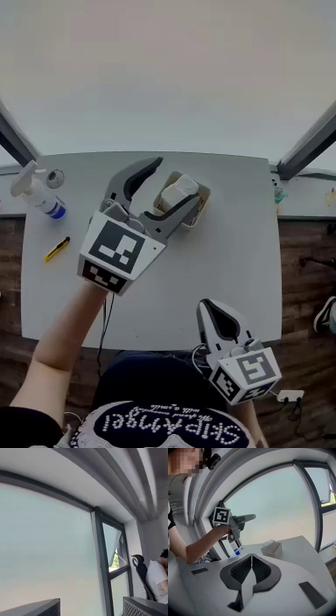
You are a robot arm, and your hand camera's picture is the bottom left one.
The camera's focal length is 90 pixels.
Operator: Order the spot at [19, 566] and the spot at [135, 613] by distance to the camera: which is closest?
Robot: That's the spot at [135, 613].
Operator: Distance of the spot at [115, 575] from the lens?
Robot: Maybe 44.1 in.
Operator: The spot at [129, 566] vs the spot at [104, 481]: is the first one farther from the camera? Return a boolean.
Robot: true
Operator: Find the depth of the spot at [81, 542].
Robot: I'd estimate 36.4 in.
